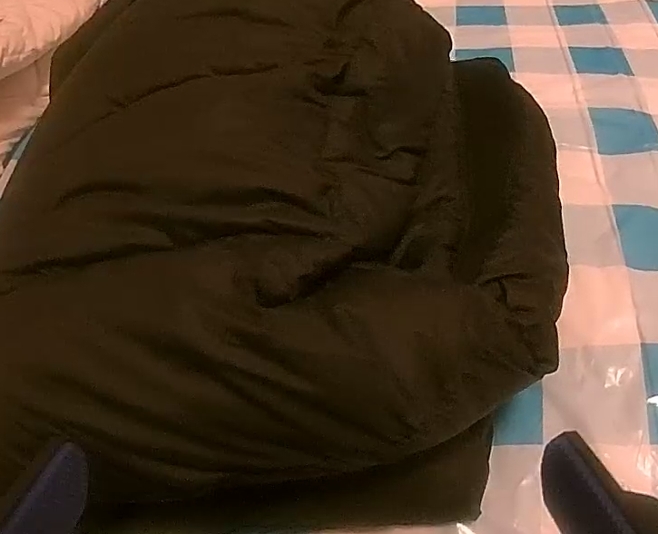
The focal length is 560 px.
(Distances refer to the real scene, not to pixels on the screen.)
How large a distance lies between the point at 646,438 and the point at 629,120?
0.268 meters

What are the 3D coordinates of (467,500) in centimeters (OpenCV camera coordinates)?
(6.1, 10.1, 22.4)

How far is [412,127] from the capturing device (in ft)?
0.822

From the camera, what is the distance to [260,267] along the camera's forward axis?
173 millimetres

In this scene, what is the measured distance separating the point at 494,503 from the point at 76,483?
197mm

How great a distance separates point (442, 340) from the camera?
177 mm

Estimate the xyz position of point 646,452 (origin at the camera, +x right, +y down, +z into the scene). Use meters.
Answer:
(0.154, 0.088, 0.228)

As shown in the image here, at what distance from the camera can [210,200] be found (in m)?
0.198

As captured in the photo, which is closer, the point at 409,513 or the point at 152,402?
the point at 152,402

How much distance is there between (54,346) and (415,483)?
155 mm

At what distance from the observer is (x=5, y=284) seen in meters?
0.203

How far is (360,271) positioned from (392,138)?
0.257ft

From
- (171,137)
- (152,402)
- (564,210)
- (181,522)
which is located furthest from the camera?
(564,210)

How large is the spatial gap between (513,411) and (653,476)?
0.263 feet

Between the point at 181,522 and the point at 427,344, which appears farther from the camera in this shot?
the point at 181,522

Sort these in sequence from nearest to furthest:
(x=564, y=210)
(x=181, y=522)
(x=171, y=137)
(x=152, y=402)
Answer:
1. (x=152, y=402)
2. (x=171, y=137)
3. (x=181, y=522)
4. (x=564, y=210)

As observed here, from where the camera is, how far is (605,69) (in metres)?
0.442

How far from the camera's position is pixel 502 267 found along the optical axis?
0.707ft

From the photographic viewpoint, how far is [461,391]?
0.590ft

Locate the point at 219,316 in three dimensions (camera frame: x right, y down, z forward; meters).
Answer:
(-0.032, 0.014, 0.160)

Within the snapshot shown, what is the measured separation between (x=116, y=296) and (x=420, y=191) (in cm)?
13.2

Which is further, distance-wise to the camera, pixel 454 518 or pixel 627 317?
pixel 627 317

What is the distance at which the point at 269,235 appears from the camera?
0.191 metres
